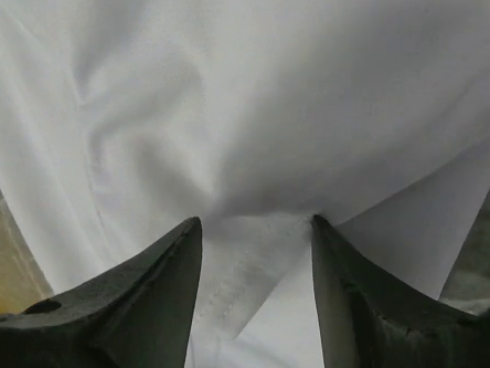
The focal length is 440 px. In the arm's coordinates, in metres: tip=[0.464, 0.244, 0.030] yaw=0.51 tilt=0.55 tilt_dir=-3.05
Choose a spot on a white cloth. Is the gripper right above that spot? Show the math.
White cloth: at (254, 71)
Where the gripper would land: (265, 216)
Error right in the picture ≈ -0.003 m
Error up in the picture ≈ 0.053 m
Picture right, in the arm's axes = (cos(yaw), sin(yaw)) = (cos(0.51), sin(0.51)) = (0.873, 0.488)
Picture up, in the arm's axes = (-sin(yaw), cos(yaw)) = (-0.488, 0.873)
Move = error right * picture right + error up * picture up = -0.003 * (0.873, 0.488) + 0.053 * (-0.488, 0.873) = (-0.028, 0.045) m
Goal = tip + move = (0.464, 0.244) + (-0.028, 0.045) = (0.436, 0.289) m
Distance to move = sqrt((-0.028)^2 + 0.045^2) = 0.053 m
Lined up (within 0.02 m)? 0.053 >= 0.02, so no
